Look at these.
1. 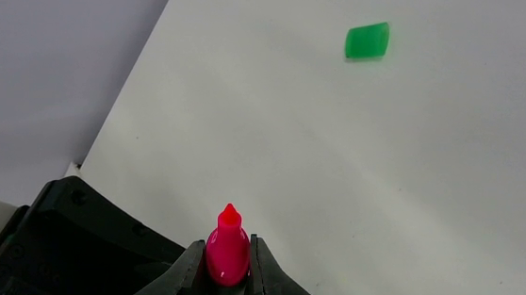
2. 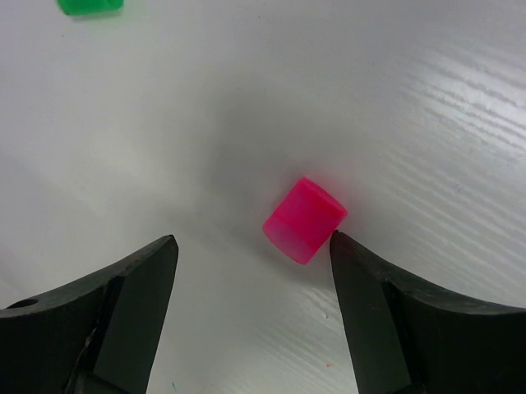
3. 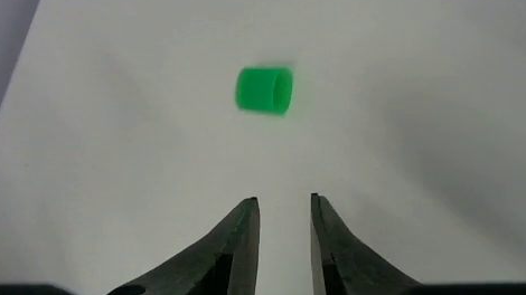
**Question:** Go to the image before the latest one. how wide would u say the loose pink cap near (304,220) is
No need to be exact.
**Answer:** 3 centimeters

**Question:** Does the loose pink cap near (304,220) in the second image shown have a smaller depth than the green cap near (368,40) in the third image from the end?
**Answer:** yep

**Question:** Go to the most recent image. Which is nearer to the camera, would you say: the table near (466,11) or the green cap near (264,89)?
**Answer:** the table

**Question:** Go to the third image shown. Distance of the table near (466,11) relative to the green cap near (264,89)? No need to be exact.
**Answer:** 11 centimeters

